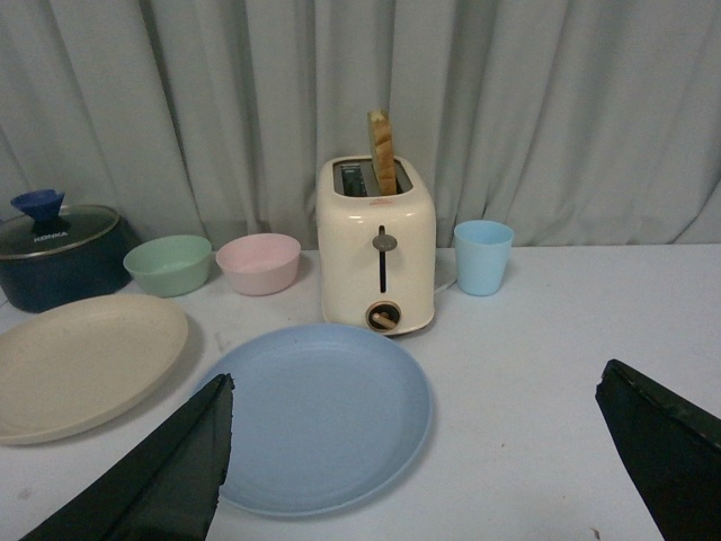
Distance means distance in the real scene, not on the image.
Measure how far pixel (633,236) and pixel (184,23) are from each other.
~71.1 cm
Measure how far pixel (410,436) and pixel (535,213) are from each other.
~43.0 cm
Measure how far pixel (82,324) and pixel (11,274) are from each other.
~11.4 cm
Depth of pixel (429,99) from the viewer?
~56.9 cm
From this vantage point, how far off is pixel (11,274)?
~55.7 cm
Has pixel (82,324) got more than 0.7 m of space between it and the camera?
no
